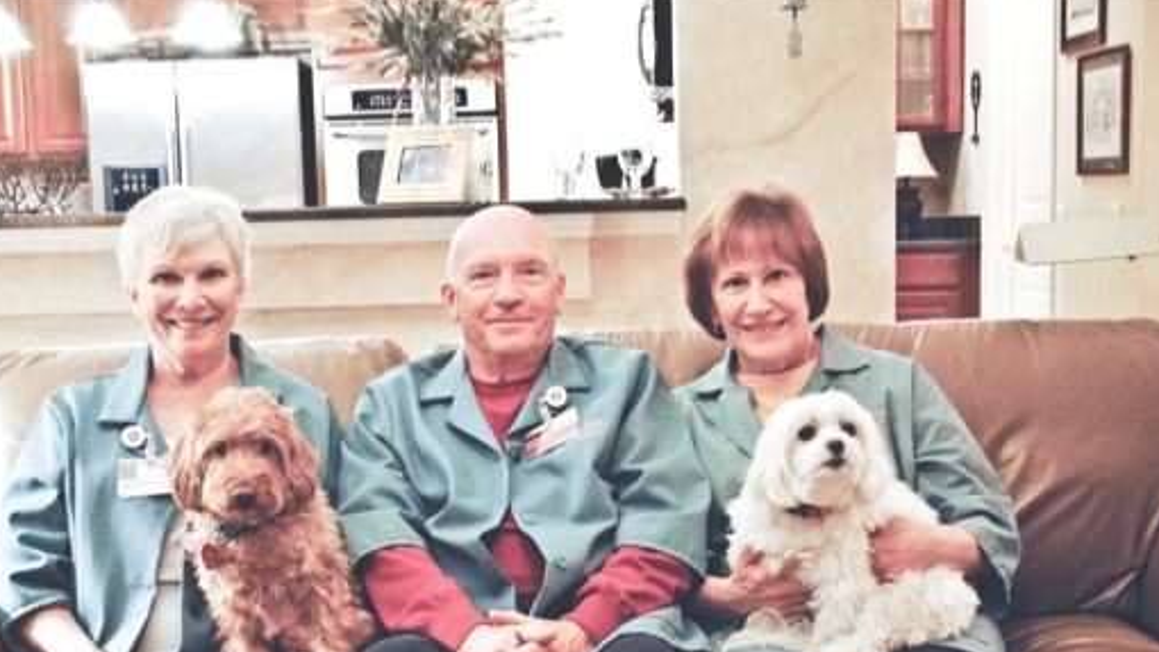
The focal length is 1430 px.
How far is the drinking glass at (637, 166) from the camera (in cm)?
398.2
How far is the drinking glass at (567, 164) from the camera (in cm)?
433.6
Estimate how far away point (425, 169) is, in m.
3.744
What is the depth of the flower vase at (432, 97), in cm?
388.3
